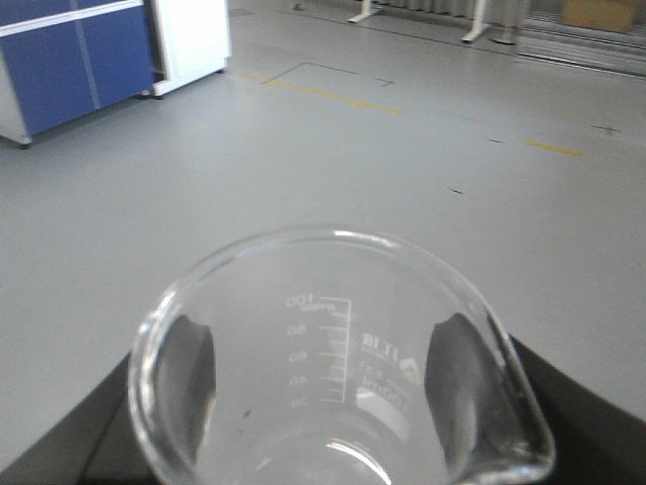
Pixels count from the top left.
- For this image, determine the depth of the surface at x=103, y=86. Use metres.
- ~2.476 m.
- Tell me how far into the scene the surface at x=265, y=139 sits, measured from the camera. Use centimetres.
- ~248.5 cm.
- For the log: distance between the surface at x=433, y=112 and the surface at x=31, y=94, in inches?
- ~79.3 in.
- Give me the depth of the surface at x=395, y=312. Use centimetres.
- ~16.3 cm.
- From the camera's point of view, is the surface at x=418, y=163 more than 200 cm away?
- Yes.
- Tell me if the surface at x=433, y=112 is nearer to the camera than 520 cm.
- Yes.
